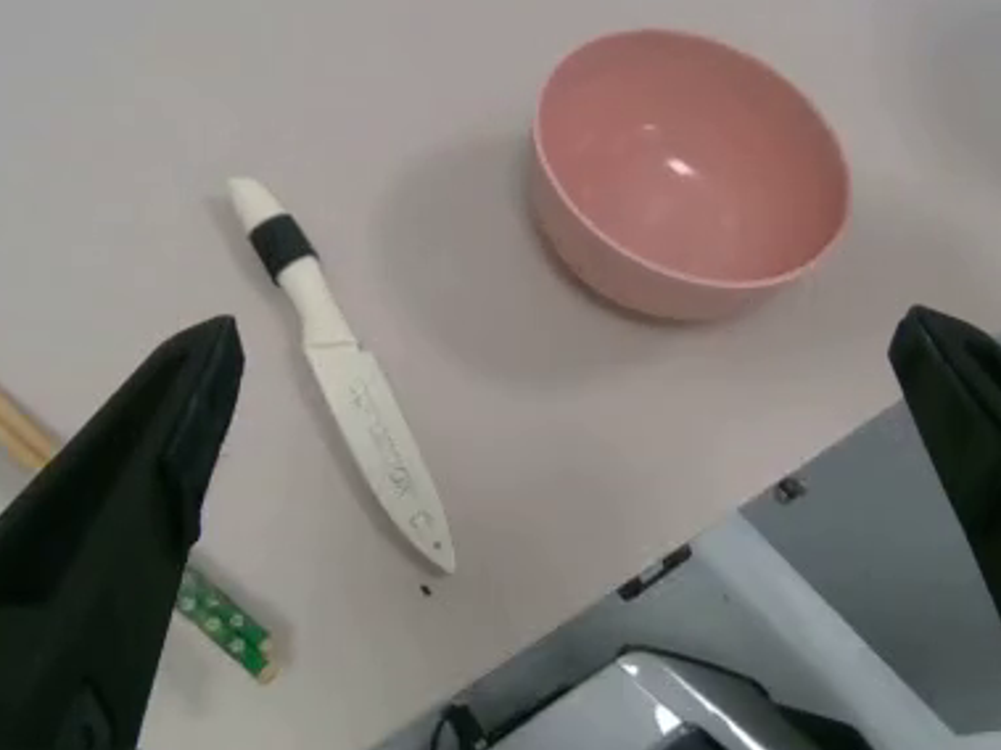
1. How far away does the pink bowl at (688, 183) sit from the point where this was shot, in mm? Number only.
453
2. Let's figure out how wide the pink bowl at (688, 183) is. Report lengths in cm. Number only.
14.6
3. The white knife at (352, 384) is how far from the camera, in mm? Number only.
369
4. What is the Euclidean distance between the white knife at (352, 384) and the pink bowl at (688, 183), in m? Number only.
0.211
